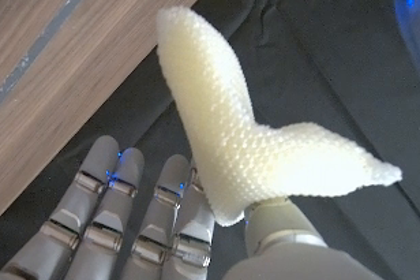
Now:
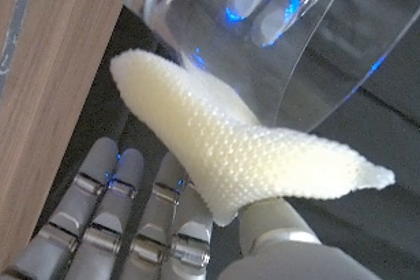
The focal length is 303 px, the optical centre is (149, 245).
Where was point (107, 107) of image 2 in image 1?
[150, 87]
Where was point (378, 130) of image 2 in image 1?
[395, 208]
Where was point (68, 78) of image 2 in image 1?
[130, 36]
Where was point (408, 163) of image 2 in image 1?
[411, 248]
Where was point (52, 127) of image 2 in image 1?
[94, 80]
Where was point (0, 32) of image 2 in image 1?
out of view
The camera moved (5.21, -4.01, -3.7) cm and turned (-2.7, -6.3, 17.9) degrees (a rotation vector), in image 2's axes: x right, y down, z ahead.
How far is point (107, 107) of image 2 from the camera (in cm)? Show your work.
Match in image 1: (150, 87)
Lens distortion: small, but non-square pixels can throw off triangulation
Estimated depth ≈ 53.3 cm
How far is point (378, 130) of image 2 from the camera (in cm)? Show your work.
Match in image 1: (395, 208)
Lens distortion: small, but non-square pixels can throw off triangulation
Estimated depth ≈ 49.8 cm
